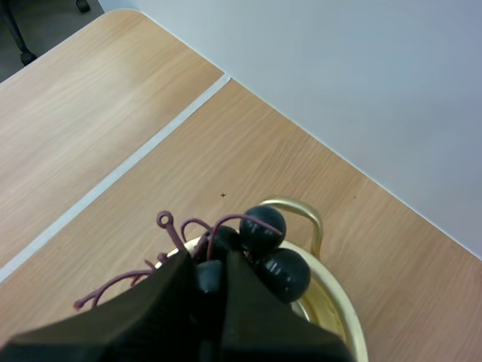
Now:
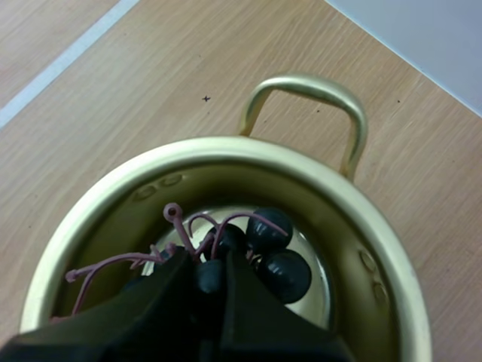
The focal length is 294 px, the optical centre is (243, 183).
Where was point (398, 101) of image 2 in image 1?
[354, 197]
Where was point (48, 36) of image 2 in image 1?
[113, 150]
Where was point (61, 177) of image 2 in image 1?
[118, 251]
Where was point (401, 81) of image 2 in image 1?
[355, 183]
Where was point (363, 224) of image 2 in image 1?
[324, 284]
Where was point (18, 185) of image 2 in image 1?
[86, 257]
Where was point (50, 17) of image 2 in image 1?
[115, 138]
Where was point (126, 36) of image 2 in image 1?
[167, 151]
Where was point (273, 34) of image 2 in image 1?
[268, 151]
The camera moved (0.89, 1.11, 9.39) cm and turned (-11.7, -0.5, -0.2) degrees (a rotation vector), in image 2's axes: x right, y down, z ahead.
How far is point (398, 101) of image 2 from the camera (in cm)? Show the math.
In image 1: (354, 197)
Lens distortion: small
With the camera's turn undone = (354, 197) rotated by (11.7, 0.5, 0.2) degrees = (358, 137)
Parallax in x = 358 - 398 = -40 px
Pixels from centre = 358 - 243 = 115 px
Depth = (focal length × move right - pixels from centre × move ahead) / parallax = (294 × 0.89 - 115 × 9.39) / (-40) = (261.66 - 1079.85) / (-40) = -818.19 / (-40) = 20.5 cm
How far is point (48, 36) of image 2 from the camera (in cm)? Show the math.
In image 1: (113, 150)
Lens distortion: small
With the camera's turn undone = (113, 150) rotated by (11.7, 0.5, 0.2) degrees = (110, 87)
Parallax in x = 110 - 48 = 62 px
Pixels from centre = 110 - 243 = -133 px
Depth = (focal length × move right - pixels from centre × move ahead) / parallax = (294 × 0.89 - (-133) × 9.39) / 62 = (261.66 - (-1248.87)) / 62 = 1510.53 / 62 = 24.4 cm
